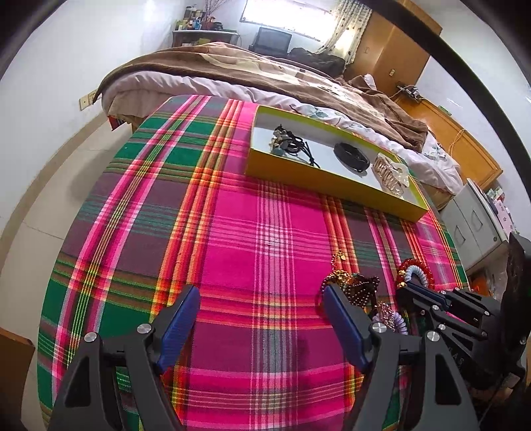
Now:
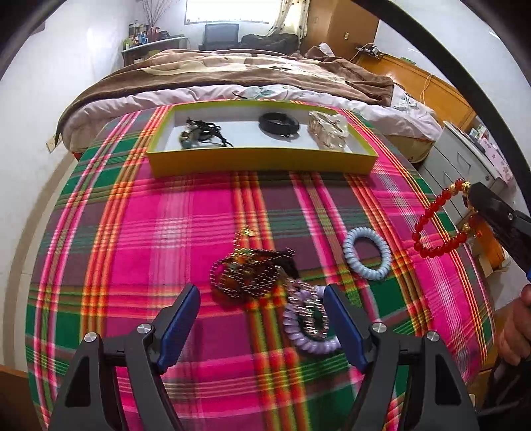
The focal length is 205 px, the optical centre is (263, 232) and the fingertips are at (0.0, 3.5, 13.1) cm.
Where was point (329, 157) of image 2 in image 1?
[394, 202]
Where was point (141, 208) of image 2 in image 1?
[234, 204]
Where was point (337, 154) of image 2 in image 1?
[401, 201]
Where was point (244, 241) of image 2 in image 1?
[339, 263]
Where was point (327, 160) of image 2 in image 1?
[392, 204]
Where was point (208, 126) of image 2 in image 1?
[295, 139]
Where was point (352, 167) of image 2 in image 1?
[408, 214]
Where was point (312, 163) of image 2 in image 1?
[381, 203]
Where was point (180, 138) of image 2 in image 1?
[273, 143]
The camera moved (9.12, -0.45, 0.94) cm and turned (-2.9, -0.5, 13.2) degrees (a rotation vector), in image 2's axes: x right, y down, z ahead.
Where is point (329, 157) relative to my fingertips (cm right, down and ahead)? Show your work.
In image 1: (394, 202)
Lens distortion: too large to triangulate
Depth ≈ 21.7 cm
Right of the camera ≈ 7.6 cm
Down from the camera ≈ -8.6 cm
From the fingertips = (right, down, depth) - fingertips = (7.6, -8.6, 21.7) - (0.0, 3.5, 13.1) = (7.6, -12.1, 8.6) cm
Is that point where the fingertips would close? no
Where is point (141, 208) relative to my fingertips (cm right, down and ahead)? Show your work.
In image 1: (234, 204)
Lens distortion: too large to triangulate
Depth ≈ 17.7 cm
Right of the camera ≈ -12.2 cm
Down from the camera ≈ -2.4 cm
From the fingertips = (right, down, depth) - fingertips = (-12.2, -2.4, 17.7) - (0.0, 3.5, 13.1) = (-12.2, -5.9, 4.6) cm
Is that point where the fingertips would close? no
